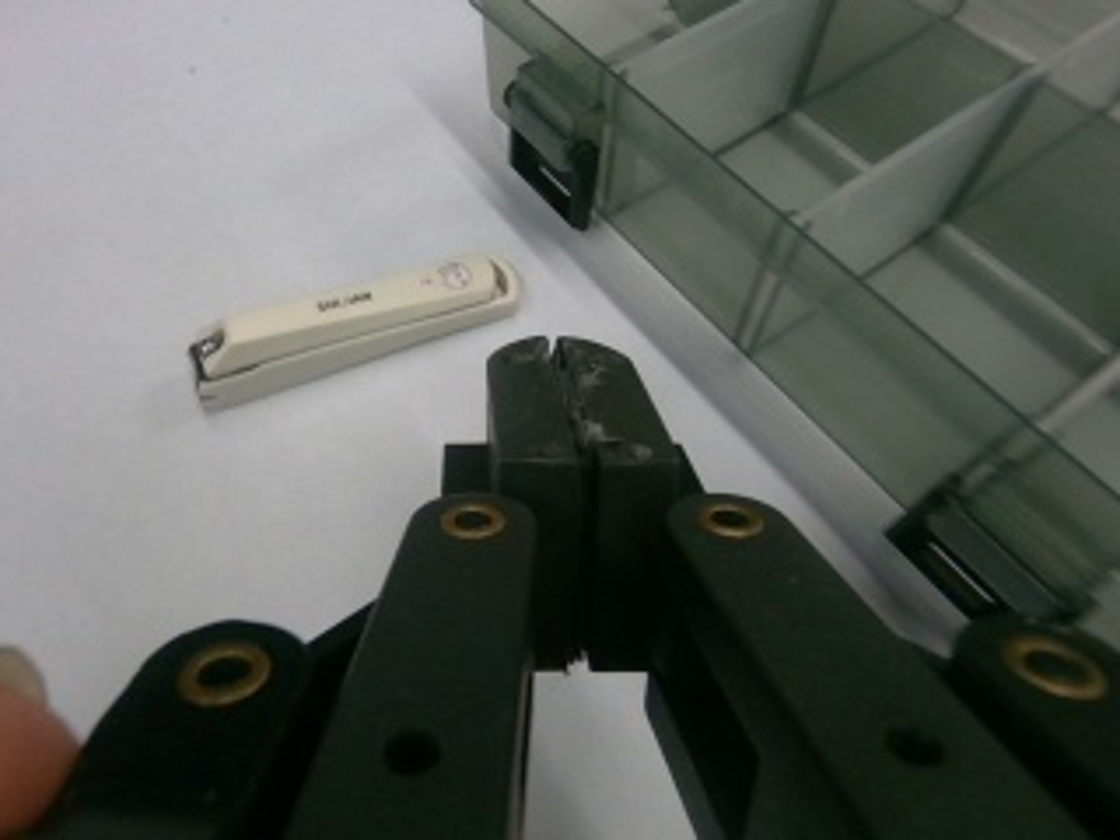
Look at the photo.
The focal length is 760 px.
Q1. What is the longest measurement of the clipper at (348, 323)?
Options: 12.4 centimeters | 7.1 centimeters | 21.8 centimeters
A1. 7.1 centimeters

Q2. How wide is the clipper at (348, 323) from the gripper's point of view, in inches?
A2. 0.6 inches

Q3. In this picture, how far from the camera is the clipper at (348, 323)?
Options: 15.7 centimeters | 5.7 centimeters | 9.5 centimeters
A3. 15.7 centimeters

